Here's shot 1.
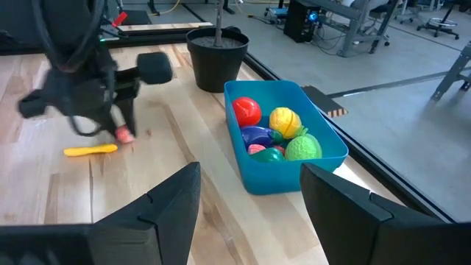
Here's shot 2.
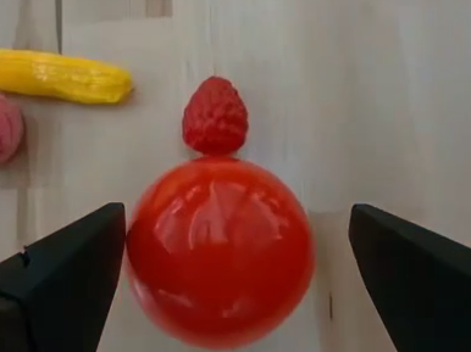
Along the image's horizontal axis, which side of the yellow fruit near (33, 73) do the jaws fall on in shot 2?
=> Right
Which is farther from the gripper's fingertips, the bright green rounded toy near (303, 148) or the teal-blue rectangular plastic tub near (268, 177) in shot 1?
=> The bright green rounded toy
